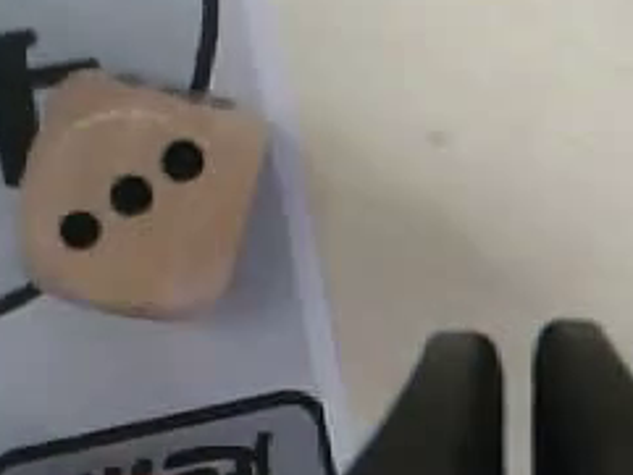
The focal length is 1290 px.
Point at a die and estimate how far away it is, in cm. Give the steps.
Position in the image: (137, 187)
Endpoints: (105, 307), (165, 89)
Span in pixels = sqrt((165 - 105)^2 + (307 - 89)^2) = 226 px
Actual span ≈ 3.0 cm
Depth = focal length * actual span / span in pixels = 1290 * 3.0 / 226 = 17.1 cm
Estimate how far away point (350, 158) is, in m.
0.207
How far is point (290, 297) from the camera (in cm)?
20.8
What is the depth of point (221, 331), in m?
0.207
